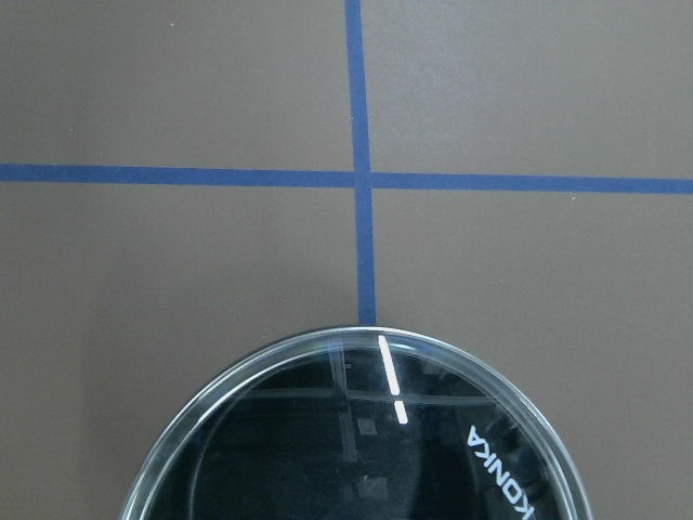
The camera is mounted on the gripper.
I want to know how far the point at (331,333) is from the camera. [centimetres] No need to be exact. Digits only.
21
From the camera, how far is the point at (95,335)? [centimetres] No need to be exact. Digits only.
27
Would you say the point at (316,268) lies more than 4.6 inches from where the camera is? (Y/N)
Y
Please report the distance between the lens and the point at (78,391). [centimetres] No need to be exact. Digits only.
26
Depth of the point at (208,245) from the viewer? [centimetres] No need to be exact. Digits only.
28
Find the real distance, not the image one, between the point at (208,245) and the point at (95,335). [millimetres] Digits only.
75
